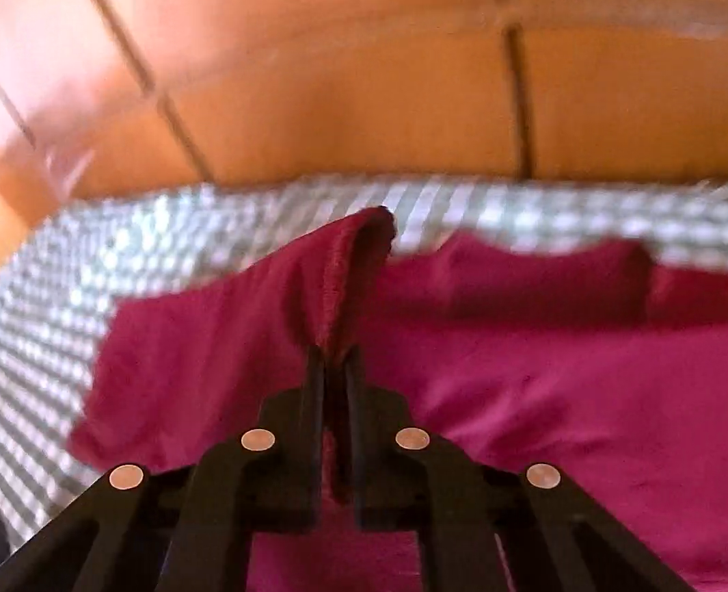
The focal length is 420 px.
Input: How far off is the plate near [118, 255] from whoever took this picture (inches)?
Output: not in this picture
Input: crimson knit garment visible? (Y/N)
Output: Y
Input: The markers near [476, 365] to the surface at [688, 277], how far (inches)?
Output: no markers visible
